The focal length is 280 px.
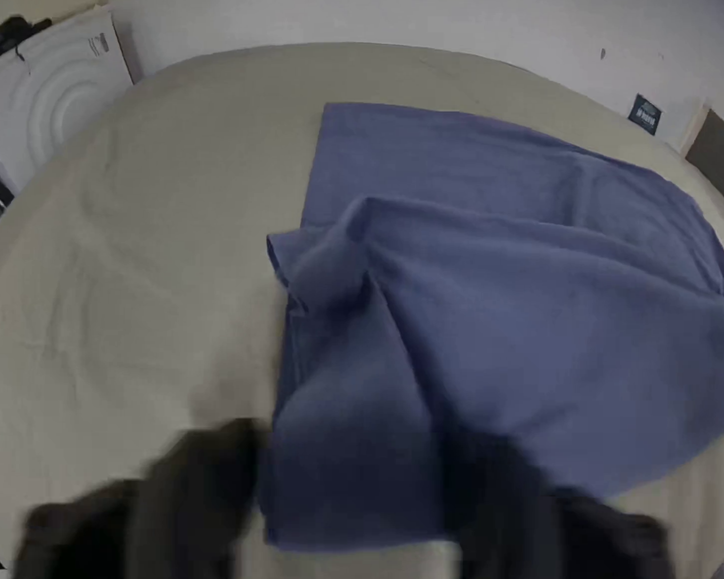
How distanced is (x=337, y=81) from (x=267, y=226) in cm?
29.0

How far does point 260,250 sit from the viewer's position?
0.146 m

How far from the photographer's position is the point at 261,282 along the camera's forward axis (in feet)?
0.448

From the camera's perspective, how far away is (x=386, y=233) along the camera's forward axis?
0.615ft

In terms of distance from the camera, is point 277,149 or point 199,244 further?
point 277,149

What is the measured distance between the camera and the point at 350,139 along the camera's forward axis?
8.30 inches

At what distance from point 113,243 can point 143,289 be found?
2.55 inches

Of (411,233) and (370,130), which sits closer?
(411,233)

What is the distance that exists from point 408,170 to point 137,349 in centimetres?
20.9

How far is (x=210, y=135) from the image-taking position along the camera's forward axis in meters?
0.227

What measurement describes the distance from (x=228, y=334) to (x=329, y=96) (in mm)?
287

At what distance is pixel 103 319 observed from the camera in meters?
0.120

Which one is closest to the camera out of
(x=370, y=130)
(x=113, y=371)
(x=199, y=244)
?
(x=113, y=371)

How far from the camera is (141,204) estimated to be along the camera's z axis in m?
0.172

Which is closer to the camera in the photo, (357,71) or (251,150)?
(251,150)

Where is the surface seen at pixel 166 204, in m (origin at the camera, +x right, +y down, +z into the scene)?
(-0.141, -0.065, 0.170)

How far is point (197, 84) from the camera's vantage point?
368mm

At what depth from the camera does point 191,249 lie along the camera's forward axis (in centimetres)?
14.6

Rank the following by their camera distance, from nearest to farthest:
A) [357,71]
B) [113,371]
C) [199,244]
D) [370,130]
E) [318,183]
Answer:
[113,371], [199,244], [318,183], [370,130], [357,71]

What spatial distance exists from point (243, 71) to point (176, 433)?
0.568m

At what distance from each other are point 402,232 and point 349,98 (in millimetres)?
199

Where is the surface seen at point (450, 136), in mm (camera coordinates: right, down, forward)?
(79, -136, 223)

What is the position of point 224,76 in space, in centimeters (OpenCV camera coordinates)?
(-24.1, -39.1, 38.0)
